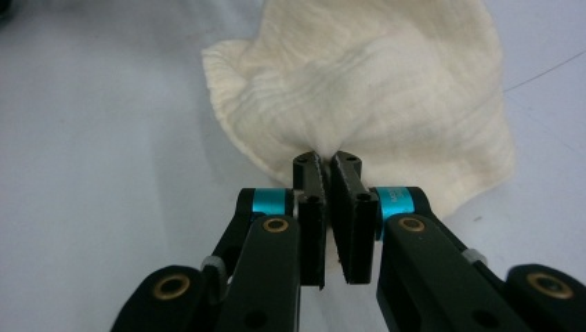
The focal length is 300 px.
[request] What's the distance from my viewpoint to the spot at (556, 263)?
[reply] 0.133 metres
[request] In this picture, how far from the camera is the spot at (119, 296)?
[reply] 0.132 metres
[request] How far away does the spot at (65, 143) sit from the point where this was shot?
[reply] 0.178 metres
